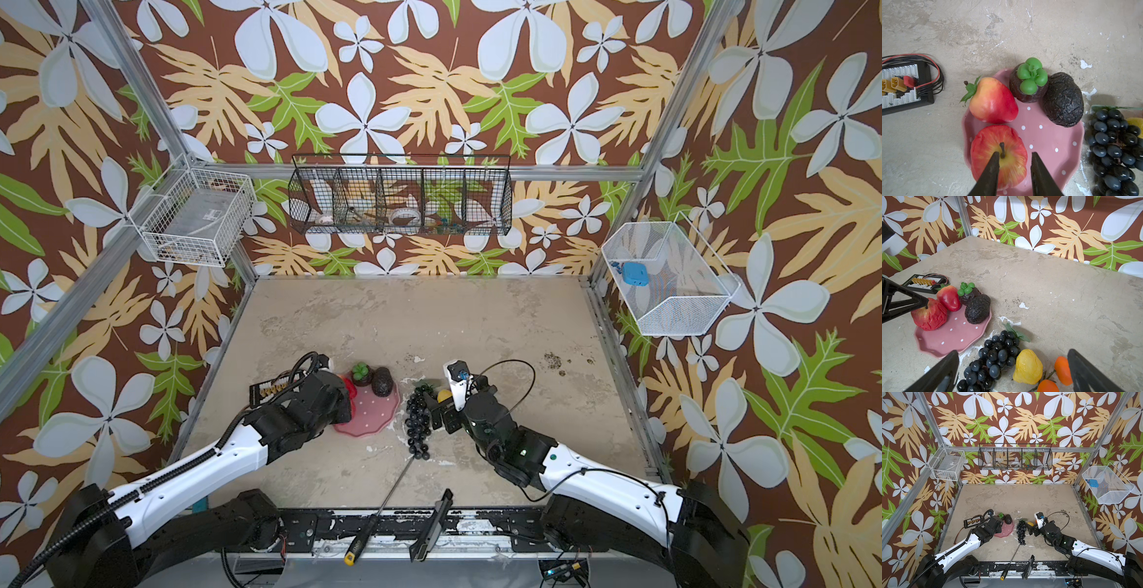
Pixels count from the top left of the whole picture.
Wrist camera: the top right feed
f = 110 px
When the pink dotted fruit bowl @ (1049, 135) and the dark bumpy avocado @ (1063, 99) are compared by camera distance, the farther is the pink dotted fruit bowl.
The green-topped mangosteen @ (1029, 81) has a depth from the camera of 14.3 cm.
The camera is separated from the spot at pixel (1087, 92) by 23.2 cm.
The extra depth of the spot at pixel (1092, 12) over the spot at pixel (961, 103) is 10.2 cm.
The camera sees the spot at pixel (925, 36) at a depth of 20.9 cm.
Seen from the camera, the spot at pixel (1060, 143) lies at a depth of 19.0 cm.
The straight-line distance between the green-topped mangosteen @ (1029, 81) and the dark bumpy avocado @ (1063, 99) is 5.4 cm.
